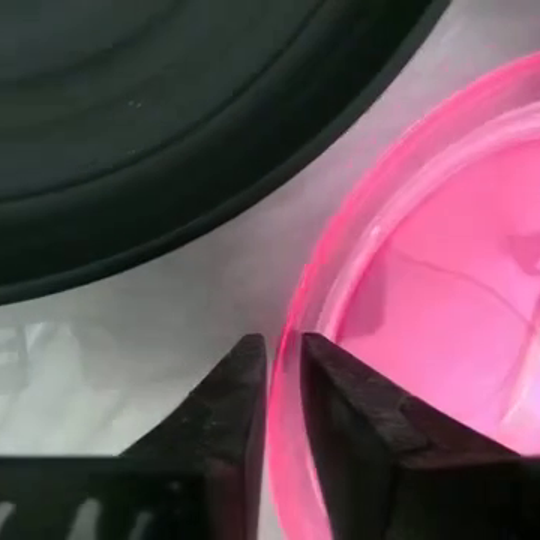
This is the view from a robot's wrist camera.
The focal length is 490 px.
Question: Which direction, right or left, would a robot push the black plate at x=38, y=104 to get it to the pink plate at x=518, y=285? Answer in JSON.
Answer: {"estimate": "right"}

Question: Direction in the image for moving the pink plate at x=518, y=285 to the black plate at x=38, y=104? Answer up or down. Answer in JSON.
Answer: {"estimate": "up"}

